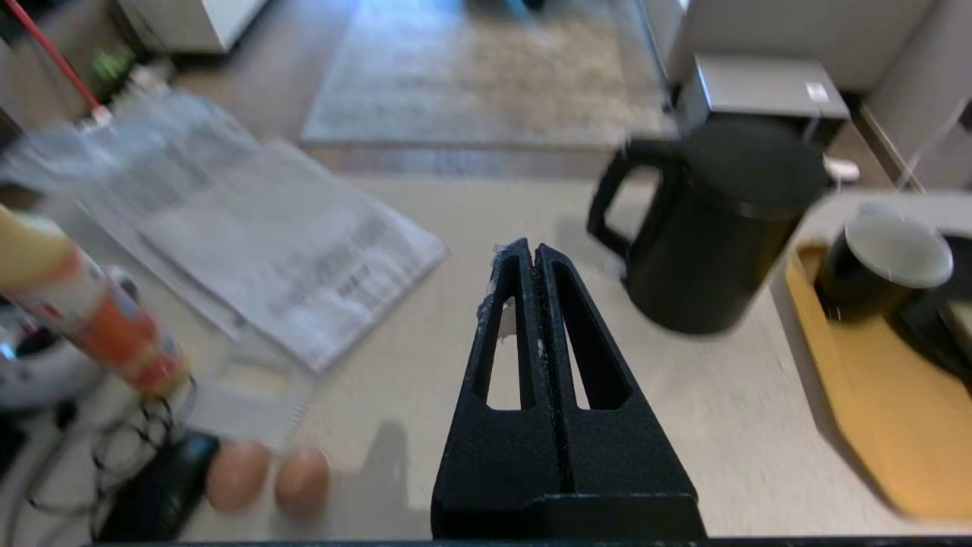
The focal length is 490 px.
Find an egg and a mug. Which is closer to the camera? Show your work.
Egg: pixel (241, 462), depth ≈ 41.2 cm
Mug: pixel (872, 279), depth ≈ 46.3 cm
Compare the depths: 41.2 < 46.3
Closer: egg
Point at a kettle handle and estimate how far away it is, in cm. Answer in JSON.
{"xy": [649, 153], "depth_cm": 42.6}
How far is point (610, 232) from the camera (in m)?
0.52
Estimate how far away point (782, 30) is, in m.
1.75
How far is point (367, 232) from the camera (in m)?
0.61
